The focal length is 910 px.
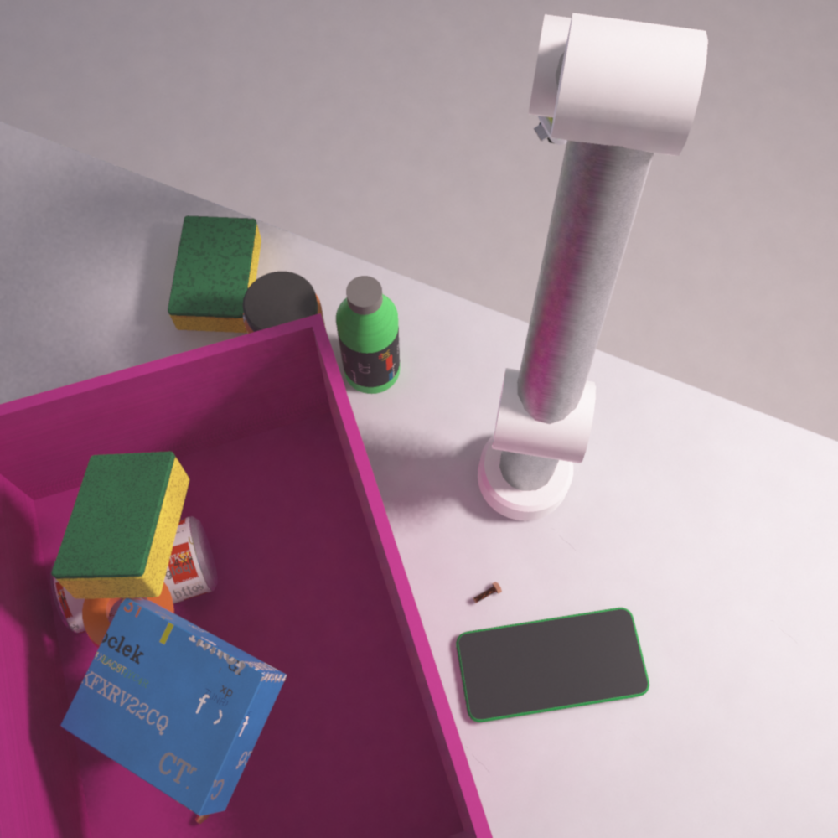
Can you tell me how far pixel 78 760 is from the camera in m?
0.742

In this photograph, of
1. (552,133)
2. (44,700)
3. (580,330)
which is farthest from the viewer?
(44,700)

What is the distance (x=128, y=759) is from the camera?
0.617 m

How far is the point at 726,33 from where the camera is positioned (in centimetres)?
199.3

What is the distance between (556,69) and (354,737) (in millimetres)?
532

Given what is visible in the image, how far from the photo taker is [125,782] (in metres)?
0.736

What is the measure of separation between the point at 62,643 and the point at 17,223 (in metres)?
0.446

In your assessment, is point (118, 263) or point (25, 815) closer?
point (25, 815)

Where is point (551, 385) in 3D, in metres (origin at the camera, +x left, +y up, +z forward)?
(-0.094, 0.023, 0.643)

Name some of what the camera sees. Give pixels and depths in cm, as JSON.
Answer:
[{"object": "box", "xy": [173, 705], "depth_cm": 61.8}, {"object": "phone", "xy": [551, 664], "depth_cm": 76.7}]

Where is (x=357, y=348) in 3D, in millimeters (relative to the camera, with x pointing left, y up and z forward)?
(53, 61, 789)

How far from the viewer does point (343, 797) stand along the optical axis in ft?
2.401

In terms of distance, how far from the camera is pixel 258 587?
79.8cm

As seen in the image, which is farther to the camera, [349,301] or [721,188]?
[721,188]

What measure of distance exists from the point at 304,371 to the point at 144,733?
1.018 ft

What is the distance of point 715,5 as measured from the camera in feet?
6.646

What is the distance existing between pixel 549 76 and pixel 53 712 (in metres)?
0.601

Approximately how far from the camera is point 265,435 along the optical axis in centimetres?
85.4
